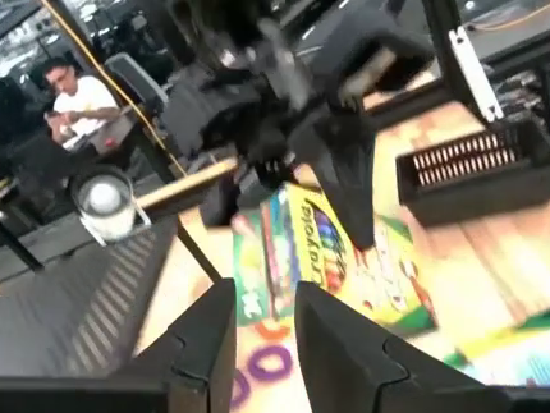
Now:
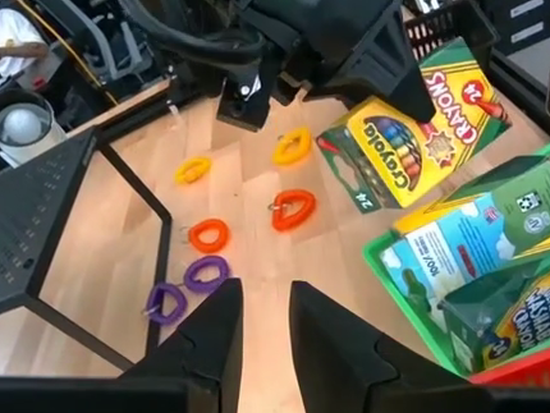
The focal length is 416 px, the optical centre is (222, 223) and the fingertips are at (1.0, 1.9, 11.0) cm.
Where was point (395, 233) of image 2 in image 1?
[462, 355]
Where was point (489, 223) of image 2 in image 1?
out of view
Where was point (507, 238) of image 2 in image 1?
out of view
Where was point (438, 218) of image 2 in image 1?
[507, 346]
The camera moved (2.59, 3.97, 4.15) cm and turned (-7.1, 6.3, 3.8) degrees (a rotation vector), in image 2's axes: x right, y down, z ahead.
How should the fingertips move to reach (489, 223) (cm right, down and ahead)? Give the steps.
In image 1: out of view, so can't triangulate
Estimated depth: about 25.3 cm
Right of the camera: about 16.4 cm
Down from the camera: about 0.0 cm
Offset = (right, down, depth) - fingertips = (16.4, 0.0, 25.3) - (1.0, 1.9, 11.0) = (15.4, -1.9, 14.3) cm
Would closing now pinch that exact spot? no
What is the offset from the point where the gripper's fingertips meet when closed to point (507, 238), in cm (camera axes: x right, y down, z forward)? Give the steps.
In image 1: out of view, so can't triangulate
Estimated depth: about 25.2 cm
Right of the camera: about 17.5 cm
Down from the camera: about 0.9 cm
Offset = (right, down, depth) - fingertips = (17.5, 0.9, 25.2) - (1.0, 1.9, 11.0) = (16.5, -1.0, 14.2) cm
Would closing now pinch that exact spot? no
